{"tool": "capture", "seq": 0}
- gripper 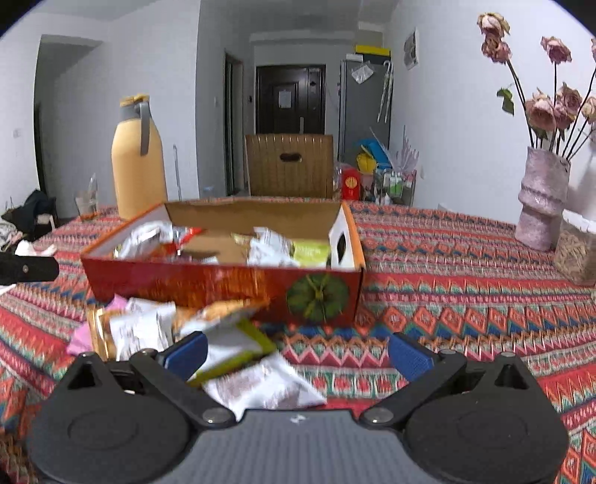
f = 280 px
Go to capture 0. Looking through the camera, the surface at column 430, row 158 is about 1.6 m away.
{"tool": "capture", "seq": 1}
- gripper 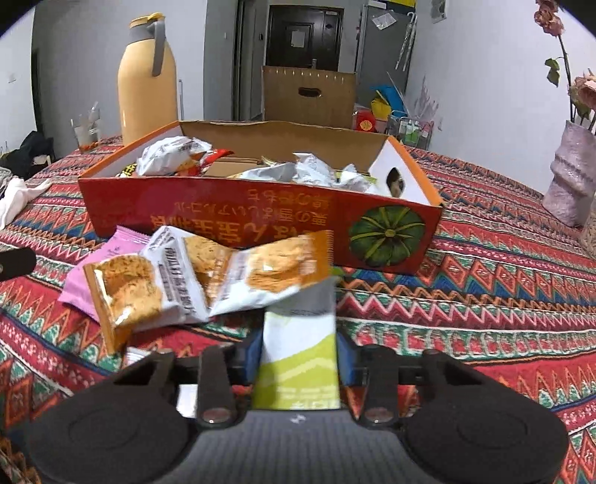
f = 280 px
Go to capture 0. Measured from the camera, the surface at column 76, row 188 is 2.8 m away.
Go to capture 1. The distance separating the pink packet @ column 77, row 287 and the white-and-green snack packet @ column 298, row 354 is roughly 0.2 m.
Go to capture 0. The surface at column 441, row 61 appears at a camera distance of 1.1 m.
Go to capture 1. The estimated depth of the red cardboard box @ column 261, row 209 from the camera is 0.2 m.
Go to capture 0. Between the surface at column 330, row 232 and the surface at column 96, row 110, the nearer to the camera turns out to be the surface at column 330, row 232.
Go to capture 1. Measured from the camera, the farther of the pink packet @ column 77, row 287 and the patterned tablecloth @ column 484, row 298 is the patterned tablecloth.
